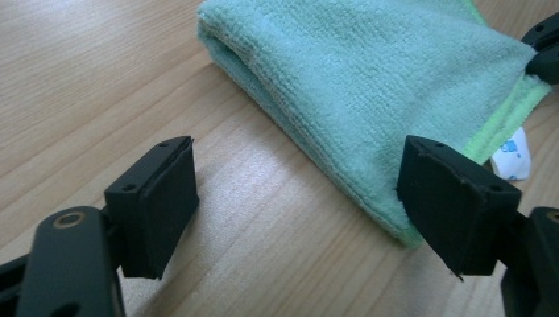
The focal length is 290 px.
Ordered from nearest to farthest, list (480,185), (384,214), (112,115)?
(480,185), (384,214), (112,115)

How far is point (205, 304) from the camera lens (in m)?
0.089

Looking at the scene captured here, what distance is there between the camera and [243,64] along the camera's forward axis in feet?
0.359

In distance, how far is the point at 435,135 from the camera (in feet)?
0.333

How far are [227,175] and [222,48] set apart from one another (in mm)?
49

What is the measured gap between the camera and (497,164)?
10.2 centimetres

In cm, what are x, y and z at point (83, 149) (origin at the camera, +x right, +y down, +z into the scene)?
(-7.4, -0.3, 10.8)

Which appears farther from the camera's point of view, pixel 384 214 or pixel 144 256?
pixel 384 214

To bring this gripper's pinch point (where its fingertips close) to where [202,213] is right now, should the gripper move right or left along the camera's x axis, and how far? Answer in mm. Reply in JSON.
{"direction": "left", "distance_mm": 37}

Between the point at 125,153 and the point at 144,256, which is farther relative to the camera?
the point at 125,153

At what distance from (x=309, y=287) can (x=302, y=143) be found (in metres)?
0.052

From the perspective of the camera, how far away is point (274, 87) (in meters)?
0.099

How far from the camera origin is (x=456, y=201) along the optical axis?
7.0cm

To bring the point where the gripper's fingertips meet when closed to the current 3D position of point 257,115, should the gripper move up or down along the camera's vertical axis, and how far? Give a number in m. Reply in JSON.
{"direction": "up", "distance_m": 0.020}

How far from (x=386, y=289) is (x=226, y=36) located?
4.09 inches

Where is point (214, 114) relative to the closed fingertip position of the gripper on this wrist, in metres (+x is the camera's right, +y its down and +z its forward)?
(-0.037, -0.021, 0.008)

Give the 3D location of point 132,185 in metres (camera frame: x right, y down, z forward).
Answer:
(-0.034, 0.006, 0.065)

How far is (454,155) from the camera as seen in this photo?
3.09 inches

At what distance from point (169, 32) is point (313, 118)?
0.091 m

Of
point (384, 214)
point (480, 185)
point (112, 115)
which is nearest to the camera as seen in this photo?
point (480, 185)

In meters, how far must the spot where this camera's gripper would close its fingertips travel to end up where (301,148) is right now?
0.007

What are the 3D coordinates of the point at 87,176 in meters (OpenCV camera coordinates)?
(-0.070, 0.006, 0.103)

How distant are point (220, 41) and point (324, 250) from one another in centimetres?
8.6

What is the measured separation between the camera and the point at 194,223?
0.325ft

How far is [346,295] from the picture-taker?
9.4cm

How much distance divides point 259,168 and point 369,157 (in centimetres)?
4.1
